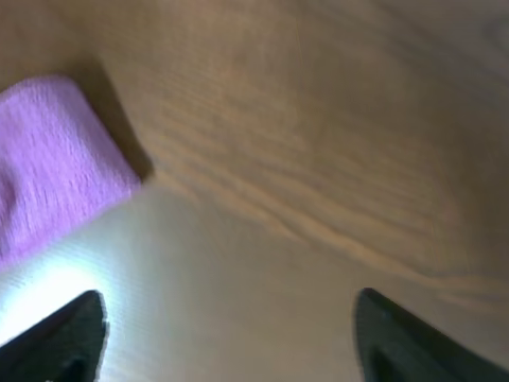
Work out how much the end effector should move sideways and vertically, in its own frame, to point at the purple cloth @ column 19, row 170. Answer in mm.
It's 157 millimeters to the left and 24 millimeters down.

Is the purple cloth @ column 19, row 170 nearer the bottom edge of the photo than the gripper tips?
No.

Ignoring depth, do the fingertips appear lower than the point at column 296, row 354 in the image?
No.

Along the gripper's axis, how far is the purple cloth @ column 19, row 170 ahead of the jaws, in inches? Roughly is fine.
Close to 7 inches.

